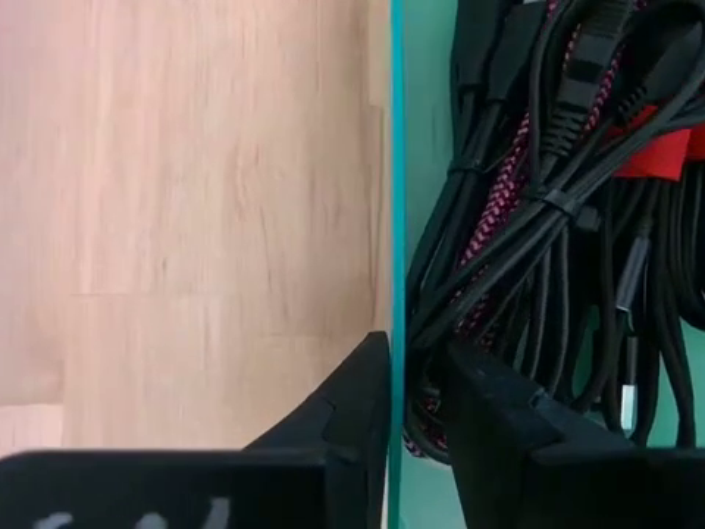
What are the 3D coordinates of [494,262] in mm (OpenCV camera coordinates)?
(33, -1, 109)

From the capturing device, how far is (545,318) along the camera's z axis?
11.4 cm

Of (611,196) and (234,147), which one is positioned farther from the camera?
(234,147)

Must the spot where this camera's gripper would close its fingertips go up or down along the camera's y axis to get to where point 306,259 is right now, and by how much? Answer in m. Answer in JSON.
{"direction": "up", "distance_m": 0.021}

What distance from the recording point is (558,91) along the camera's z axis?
11.4 centimetres

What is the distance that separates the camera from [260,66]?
15.3cm

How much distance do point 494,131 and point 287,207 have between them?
0.213ft

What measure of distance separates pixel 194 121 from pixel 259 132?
0.021m

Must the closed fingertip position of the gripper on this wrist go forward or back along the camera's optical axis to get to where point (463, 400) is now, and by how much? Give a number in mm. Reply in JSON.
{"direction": "back", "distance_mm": 27}

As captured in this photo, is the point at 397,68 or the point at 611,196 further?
the point at 397,68

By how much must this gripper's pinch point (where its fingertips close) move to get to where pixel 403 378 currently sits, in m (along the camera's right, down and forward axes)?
(-0.004, 0.006, -0.005)

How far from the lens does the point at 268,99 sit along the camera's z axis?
5.98 inches

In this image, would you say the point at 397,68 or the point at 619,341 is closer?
the point at 619,341

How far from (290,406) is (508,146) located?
0.315 feet

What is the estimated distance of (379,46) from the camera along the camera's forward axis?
154 mm

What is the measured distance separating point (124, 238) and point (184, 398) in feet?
0.170

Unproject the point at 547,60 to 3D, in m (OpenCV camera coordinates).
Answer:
(0.049, -0.051, 0.117)

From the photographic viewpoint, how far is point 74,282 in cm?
14.6

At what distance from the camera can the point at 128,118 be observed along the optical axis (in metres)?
0.151

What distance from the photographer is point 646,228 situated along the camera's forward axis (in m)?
0.120

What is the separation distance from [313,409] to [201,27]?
0.449 ft

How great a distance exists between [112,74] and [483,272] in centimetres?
13.0

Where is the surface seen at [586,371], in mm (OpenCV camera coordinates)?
(65, 29, 127)

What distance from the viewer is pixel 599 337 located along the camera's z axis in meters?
0.119

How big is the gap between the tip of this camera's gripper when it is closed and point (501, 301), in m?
0.023
